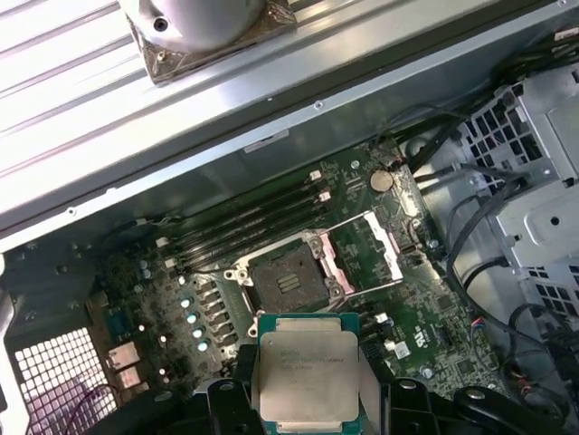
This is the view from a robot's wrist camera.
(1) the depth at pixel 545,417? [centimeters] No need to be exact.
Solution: Around 31 centimeters.
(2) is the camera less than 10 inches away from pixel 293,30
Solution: no
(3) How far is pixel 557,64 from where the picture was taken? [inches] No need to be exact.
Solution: 10 inches from the camera.
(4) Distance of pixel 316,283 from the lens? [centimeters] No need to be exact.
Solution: Looks like 32 centimeters.
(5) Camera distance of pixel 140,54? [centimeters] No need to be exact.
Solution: About 36 centimeters from the camera.
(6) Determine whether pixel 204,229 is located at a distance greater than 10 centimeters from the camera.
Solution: yes
